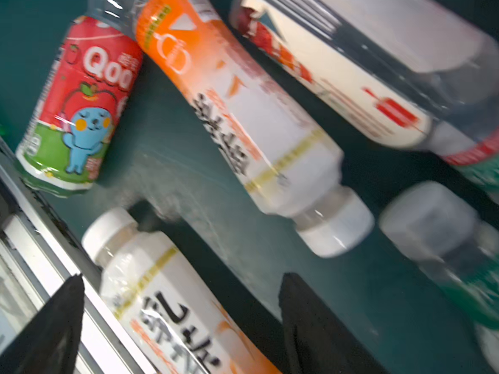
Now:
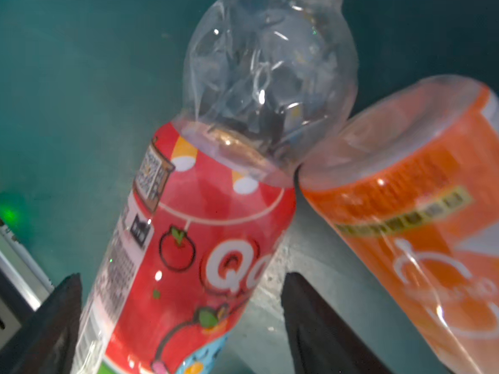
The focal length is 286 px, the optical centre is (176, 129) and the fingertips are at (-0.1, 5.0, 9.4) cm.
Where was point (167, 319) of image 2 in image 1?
[66, 89]
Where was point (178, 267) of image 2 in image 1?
[72, 61]
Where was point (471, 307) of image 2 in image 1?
[180, 56]
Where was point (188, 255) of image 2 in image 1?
[76, 55]
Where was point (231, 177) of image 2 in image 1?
[96, 21]
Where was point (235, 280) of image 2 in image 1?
[98, 69]
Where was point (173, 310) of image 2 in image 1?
[69, 83]
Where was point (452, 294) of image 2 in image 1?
[174, 52]
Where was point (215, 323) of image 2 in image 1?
[91, 94]
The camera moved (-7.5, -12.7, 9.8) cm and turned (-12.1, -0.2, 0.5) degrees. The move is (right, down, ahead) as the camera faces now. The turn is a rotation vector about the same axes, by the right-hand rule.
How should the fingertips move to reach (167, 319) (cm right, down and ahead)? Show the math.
Match in image 1: (66, 89)
Lens distortion: small
Without the rotation = (66, 89) rotated by (12.1, 0.2, -0.5) degrees = (61, 26)
Shift in y = 26 - 319 = -293 px
Pixels from centre = 26 - 129 = -103 px
Depth = (focal length * move down - pixels from centre * move ahead) / shift = (286 * (-12.7) - (-103) * 9.8) / (-293) = (-3632.2 - (-1009.4)) / (-293) = -2622.8 / (-293) = 9.0 cm
Right of the camera ≈ -0.3 cm
Down from the camera ≈ 5.6 cm
From the fingertips = (right, down, depth) - fingertips = (-0.3, 5.6, 9.0) - (-0.1, 5.0, 9.4) = (-0.2, 0.6, -0.4) cm
Would closing now pinch that exact spot? yes
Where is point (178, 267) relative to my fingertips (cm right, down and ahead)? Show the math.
Match in image 1: (72, 61)
Lens distortion: small
Without the rotation = (72, 61) rotated by (12.1, 0.2, -0.5) degrees = (64, -6)
Shift in y = -6 - 267 = -273 px
Pixels from centre = -6 - 129 = -135 px
Depth = (focal length * move down - pixels from centre * move ahead) / shift = (286 * (-12.7) - (-135) * 9.8) / (-273) = (-3632.2 - (-1323)) / (-273) = -2309.2 / (-273) = 8.5 cm
Right of the camera ≈ 0.1 cm
Down from the camera ≈ 3.8 cm
From the fingertips = (right, down, depth) - fingertips = (0.1, 3.8, 8.5) - (-0.1, 5.0, 9.4) = (0.2, -1.2, -0.9) cm
Would closing now pinch that exact spot? maybe
